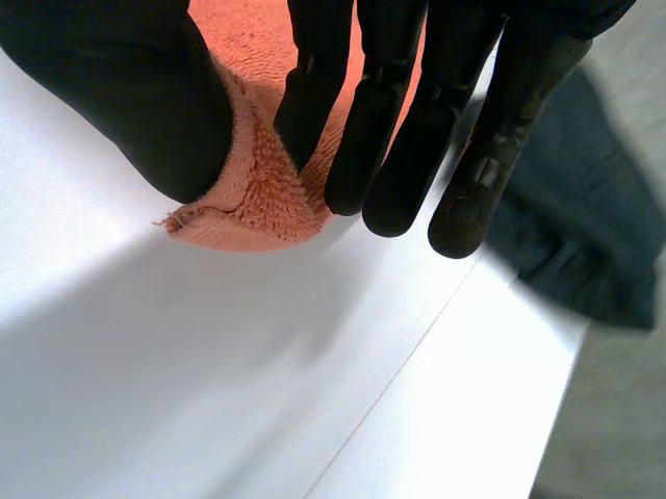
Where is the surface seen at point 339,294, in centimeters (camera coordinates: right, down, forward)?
(0.6, 3.0, 25.0)

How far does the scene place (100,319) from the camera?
185mm

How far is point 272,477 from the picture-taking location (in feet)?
0.65

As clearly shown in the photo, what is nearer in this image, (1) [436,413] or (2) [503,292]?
(1) [436,413]

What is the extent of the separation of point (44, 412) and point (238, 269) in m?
0.10

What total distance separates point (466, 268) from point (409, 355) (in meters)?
0.09

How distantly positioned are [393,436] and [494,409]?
0.09 meters

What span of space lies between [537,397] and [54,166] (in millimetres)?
342

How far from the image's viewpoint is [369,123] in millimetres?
131

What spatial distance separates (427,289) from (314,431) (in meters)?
0.12

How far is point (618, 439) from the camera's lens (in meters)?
0.89

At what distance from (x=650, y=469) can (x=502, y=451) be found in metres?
0.91

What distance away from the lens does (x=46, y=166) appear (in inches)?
7.53

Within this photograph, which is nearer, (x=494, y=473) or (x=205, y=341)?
(x=205, y=341)

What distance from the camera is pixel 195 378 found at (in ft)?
0.64

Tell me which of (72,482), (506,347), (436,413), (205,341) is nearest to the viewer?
(72,482)

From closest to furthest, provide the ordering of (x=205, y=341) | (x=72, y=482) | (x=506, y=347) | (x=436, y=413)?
1. (x=72, y=482)
2. (x=205, y=341)
3. (x=436, y=413)
4. (x=506, y=347)

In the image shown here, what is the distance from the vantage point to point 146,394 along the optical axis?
18.5cm

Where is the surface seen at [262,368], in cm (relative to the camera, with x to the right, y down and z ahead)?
(-3.5, 6.4, 21.3)

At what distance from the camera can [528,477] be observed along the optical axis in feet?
0.92

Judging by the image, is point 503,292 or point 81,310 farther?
point 503,292

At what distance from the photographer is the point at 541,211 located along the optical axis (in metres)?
0.30

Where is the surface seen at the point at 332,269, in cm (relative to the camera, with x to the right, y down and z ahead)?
(0.2, 1.5, 25.3)
